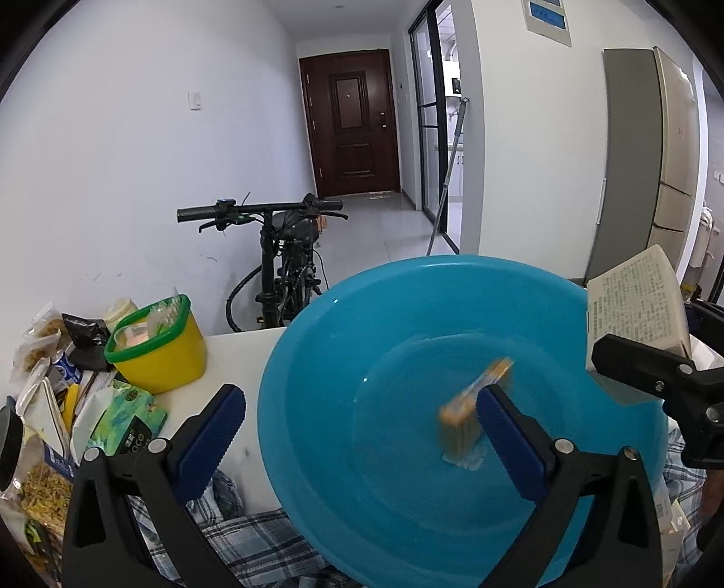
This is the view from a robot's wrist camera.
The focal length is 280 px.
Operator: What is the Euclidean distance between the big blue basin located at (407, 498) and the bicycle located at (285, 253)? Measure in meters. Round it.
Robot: They're about 1.17 m apart.
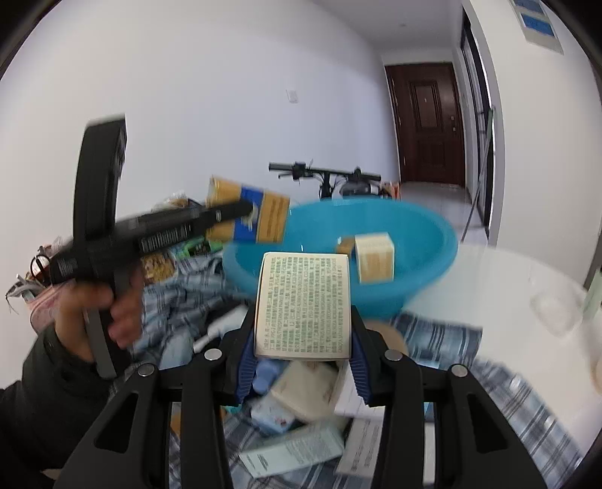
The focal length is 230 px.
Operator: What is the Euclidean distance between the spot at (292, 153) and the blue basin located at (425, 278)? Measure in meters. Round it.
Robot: They're about 1.30 m apart.
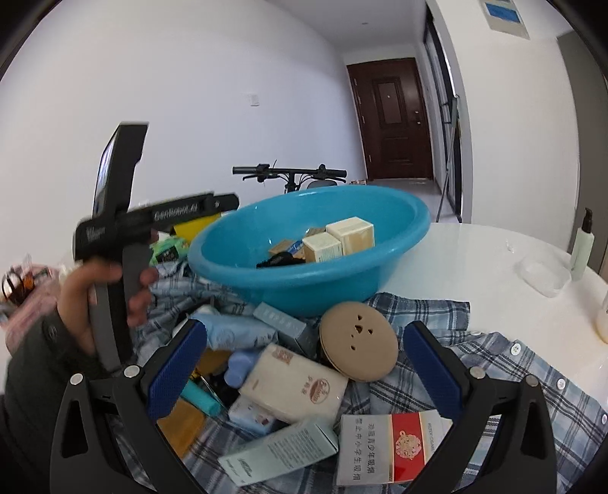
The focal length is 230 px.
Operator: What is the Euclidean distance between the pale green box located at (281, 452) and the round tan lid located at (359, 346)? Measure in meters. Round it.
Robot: They're about 0.11 m apart.
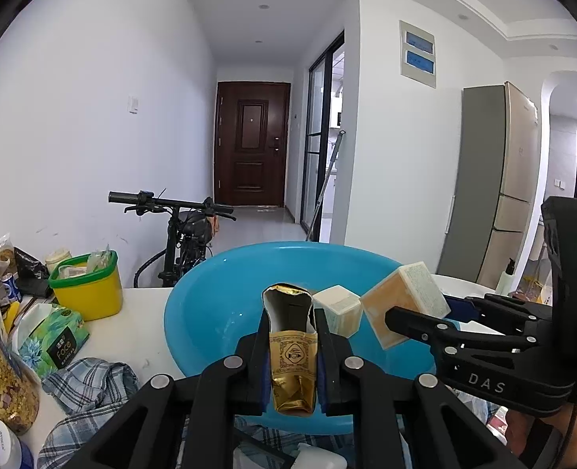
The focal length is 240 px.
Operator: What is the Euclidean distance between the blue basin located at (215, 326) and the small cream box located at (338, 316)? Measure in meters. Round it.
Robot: They're about 0.16 m apart.
